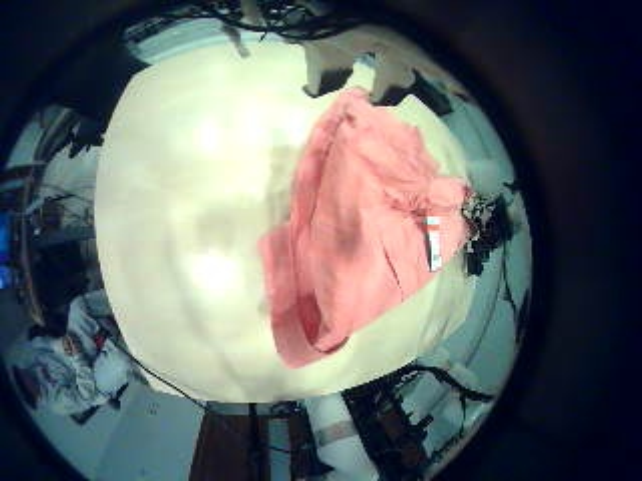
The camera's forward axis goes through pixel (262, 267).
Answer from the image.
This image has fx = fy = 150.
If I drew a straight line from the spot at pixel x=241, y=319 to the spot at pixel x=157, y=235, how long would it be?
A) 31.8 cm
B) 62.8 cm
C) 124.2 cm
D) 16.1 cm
D)
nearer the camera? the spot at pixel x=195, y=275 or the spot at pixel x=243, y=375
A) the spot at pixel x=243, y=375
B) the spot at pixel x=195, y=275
B)
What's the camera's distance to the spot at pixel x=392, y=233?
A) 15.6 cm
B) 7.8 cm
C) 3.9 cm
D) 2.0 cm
A)
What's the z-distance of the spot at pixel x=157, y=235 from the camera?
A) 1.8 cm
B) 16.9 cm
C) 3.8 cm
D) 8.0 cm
B)
